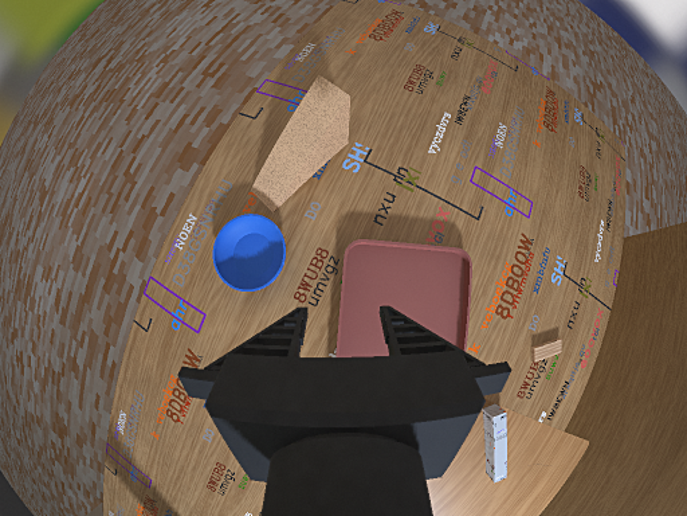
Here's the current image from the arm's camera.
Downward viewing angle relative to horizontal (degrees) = 83 degrees
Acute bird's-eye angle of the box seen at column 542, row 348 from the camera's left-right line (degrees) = 6 degrees
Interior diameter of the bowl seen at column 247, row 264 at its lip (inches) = 3 in
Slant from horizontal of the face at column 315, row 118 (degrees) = 37 degrees
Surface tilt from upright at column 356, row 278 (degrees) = 90 degrees
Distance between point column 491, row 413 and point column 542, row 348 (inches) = 4 in
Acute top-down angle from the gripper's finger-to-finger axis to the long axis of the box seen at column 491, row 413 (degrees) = 78 degrees
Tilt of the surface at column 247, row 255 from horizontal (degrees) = 0 degrees
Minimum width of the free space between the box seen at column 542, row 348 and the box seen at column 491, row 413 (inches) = 3 in
